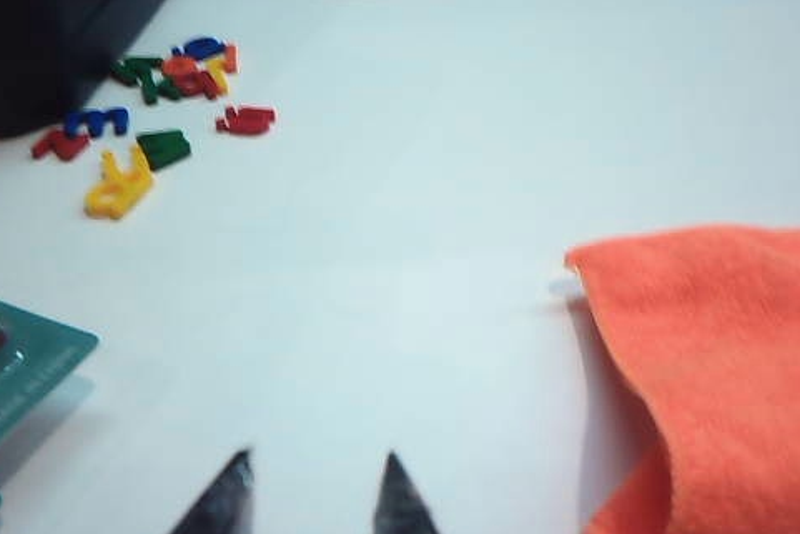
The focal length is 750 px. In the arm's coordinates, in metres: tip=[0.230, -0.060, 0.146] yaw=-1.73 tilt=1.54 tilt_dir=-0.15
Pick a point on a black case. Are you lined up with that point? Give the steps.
Black case: at (10, 12)
Going straight down, the gripper lands: below the image
Error right in the image ≈ -0.186 m
Error up in the image ≈ 0.304 m
Image right, in the arm's axes = (cos(yaw), sin(yaw)) = (cos(-1.73), sin(-1.73)) = (-0.159, -0.987)
Image up, in the arm's axes = (-sin(yaw), cos(yaw)) = (0.987, -0.159)
Move = error right · image right + error up · image up = -0.186 · (-0.159, -0.987) + 0.304 · (0.987, -0.159) = (0.330, 0.135) m
Goal = tip + move = (0.230, -0.060) + (0.330, 0.135) = (0.560, 0.075) m
Distance to move = √(0.330² + 0.135²) = 0.357 m
Lined up (within 0.02 m)? 0.357 ≥ 0.02, so no
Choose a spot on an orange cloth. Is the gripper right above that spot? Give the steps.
Orange cloth: at (759, 398)
Going straight down, the gripper lands: below the image
Error right in the image ≈ 0.106 m
Error up in the image ≈ 0.087 m
Image right, in the arm's axes = (cos(yaw), sin(yaw)) = (cos(-1.73), sin(-1.73)) = (-0.159, -0.987)
Image up, in the arm's axes = (-sin(yaw), cos(yaw)) = (0.987, -0.159)
Move = error right · image right + error up · image up = 0.106 · (-0.159, -0.987) + 0.087 · (0.987, -0.159) = (0.069, -0.118) m
Goal = tip + move = (0.230, -0.060) + (0.069, -0.118) = (0.299, -0.178) m
Distance to move = √(0.069² + (-0.118)²) = 0.137 m
Lined up (within 0.02 m)? 0.137 ≥ 0.02, so no
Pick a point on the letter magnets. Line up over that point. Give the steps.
Letter magnets: at (163, 148)
Going straight down, the gripper lands: below the image
Error right in the image ≈ -0.116 m
Error up in the image ≈ 0.280 m
Image right, in the arm's axes = (cos(yaw), sin(yaw)) = (cos(-1.73), sin(-1.73)) = (-0.159, -0.987)
Image up, in the arm's axes = (-sin(yaw), cos(yaw)) = (0.987, -0.159)
Move = error right · image right + error up · image up = -0.116 · (-0.159, -0.987) + 0.280 · (0.987, -0.159) = (0.295, 0.070) m
Goal = tip + move = (0.230, -0.060) + (0.295, 0.070) = (0.525, 0.010) m
Distance to move = √(0.295² + 0.070²) = 0.303 m
Already lined up (within 0.02 m)? 0.303 ≥ 0.02, so no
